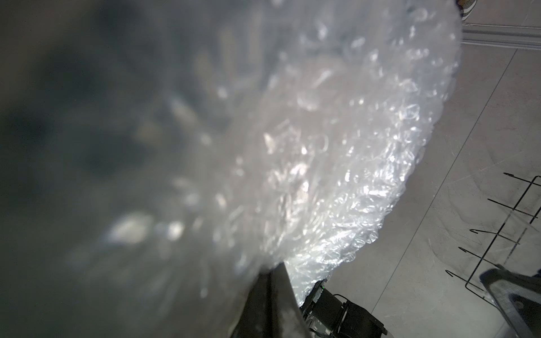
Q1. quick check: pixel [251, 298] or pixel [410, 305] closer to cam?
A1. pixel [251, 298]

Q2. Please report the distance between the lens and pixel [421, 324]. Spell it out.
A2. sixty-four centimetres

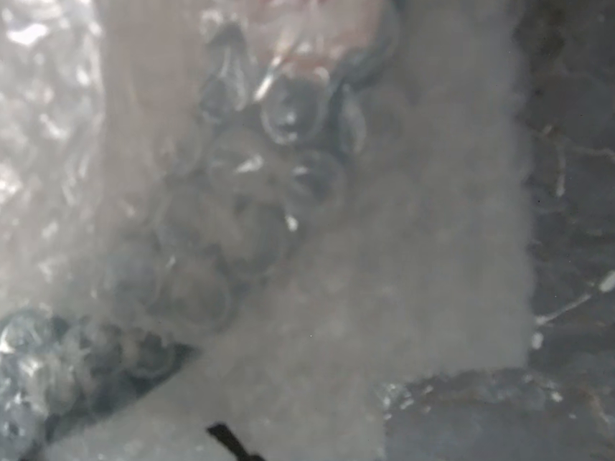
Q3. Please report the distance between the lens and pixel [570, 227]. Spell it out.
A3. thirteen centimetres

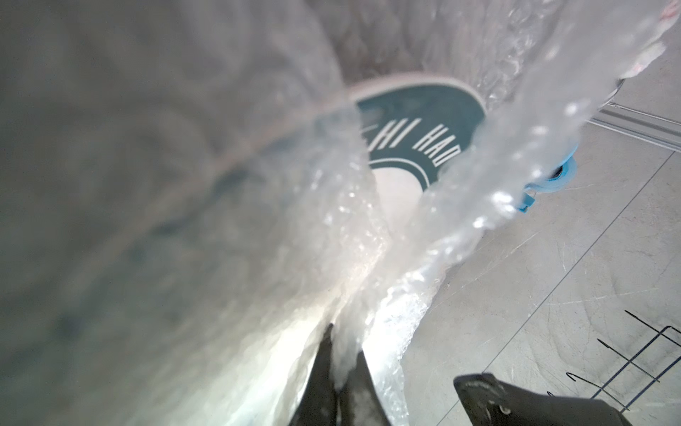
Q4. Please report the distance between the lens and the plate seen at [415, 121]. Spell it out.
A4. eight centimetres

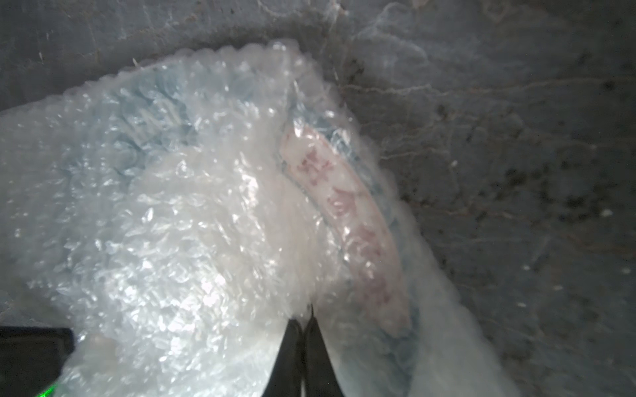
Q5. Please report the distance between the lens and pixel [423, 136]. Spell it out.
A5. eight centimetres

